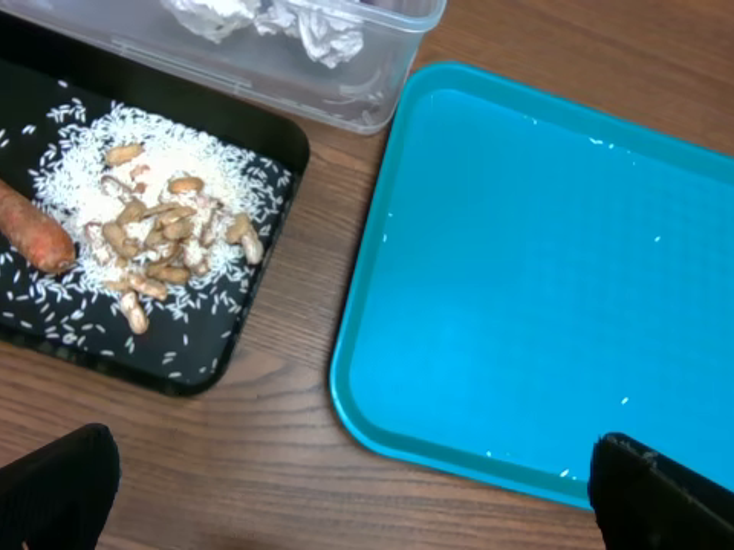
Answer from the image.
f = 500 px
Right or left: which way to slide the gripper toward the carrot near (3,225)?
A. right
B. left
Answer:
B.
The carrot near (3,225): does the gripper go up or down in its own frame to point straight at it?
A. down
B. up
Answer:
A.
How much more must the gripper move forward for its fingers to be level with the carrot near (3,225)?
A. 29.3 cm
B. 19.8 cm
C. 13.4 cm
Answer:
B.
